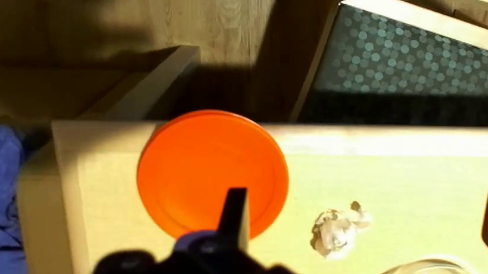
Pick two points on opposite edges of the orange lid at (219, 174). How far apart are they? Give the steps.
True span ≈ 15.0 cm
Edges: (137, 174), (288, 174)
Span in the image = 288 - 137 = 151 px
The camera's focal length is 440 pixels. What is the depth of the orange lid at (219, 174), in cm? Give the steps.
Distance from the camera = focal length × true span / span in the image = 440 × 15.0 / 151 = 43.7 cm
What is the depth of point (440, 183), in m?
0.491
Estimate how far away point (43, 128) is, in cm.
68.9
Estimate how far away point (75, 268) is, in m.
0.488
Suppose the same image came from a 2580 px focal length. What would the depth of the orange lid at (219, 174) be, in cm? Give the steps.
Distance from the camera = focal length × true span / span in the image = 2580 × 15.0 / 151 = 256.3 cm
